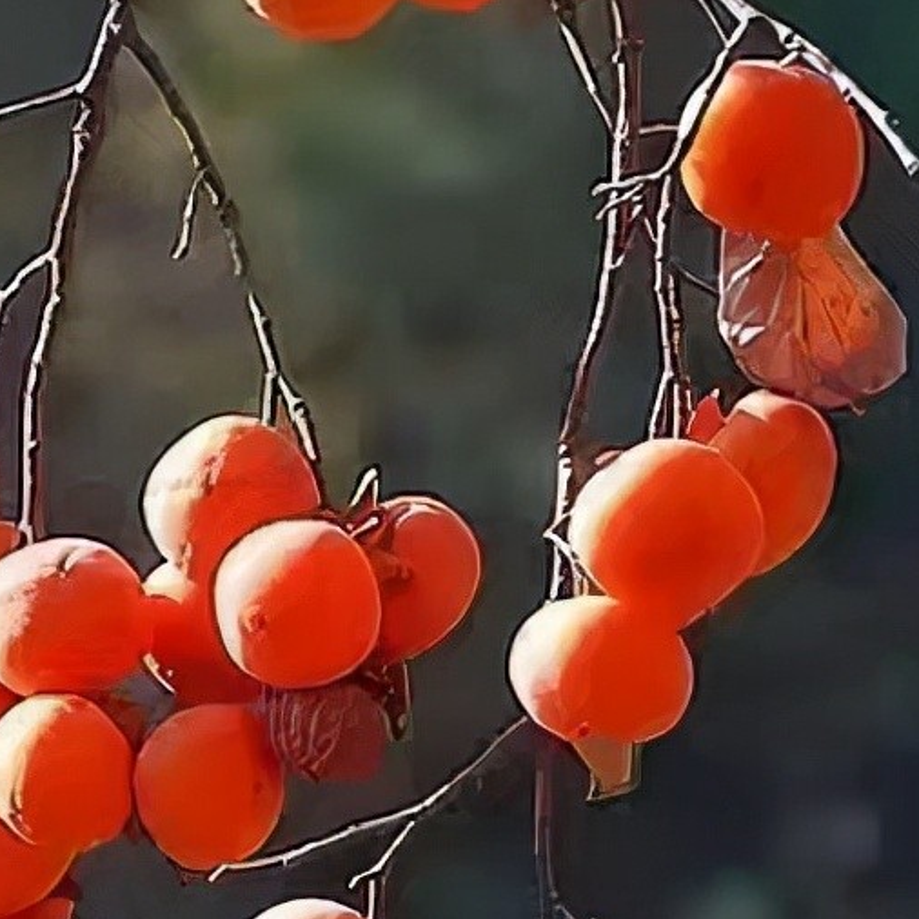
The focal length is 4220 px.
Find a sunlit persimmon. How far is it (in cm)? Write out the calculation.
Position in the image: (667, 527)
Opposite edges: (571, 516), (763, 542)
Size in pixels = sqrt((763 - 571)^2 + (542 - 516)^2) = 194 px
Physical size: about 4.9 cm
Depth = focal length * physical size / size in pixels = 4220 * 4.9 / 194 = 106.6 cm
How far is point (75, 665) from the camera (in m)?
1.10
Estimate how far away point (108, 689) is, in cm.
112.1
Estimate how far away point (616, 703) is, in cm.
108.5
